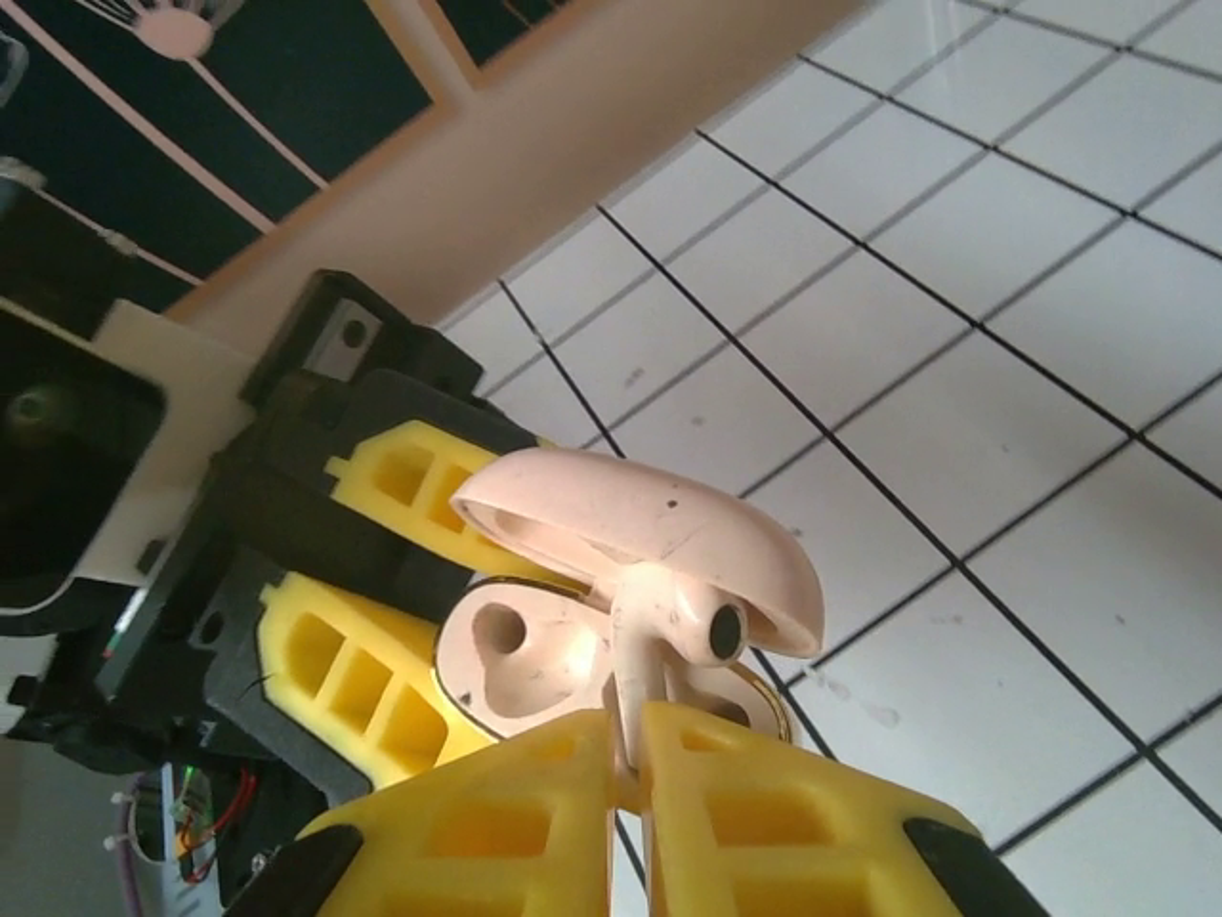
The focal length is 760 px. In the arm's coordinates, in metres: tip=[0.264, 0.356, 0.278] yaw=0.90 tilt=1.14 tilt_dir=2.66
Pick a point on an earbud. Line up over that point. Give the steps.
Earbud: at (663, 612)
Going straight down, the gripper lands: below the image
Gap right in the image ≈ 0.010 m
Gap up in the image ≈ 0.012 m
Image right, in the arm's axes = (cos(yaw), sin(yaw)) = (cos(0.90), sin(0.90)) = (0.622, 0.783)
Image up, in the arm's axes = (-sin(yaw), cos(yaw)) = (-0.783, 0.622)
Move = gap right * image right + gap up * image up = 0.010 * (0.622, 0.783) + 0.012 * (-0.783, 0.622) = (-0.003, 0.015) m
New position = tip + move = (0.264, 0.356) + (-0.003, 0.015) = (0.261, 0.371) m
Distance to move = sqrt((-0.003)^2 + 0.015^2) = 0.015 m
Lined up already (within 0.02 m)? 0.015 < 0.02, so yes
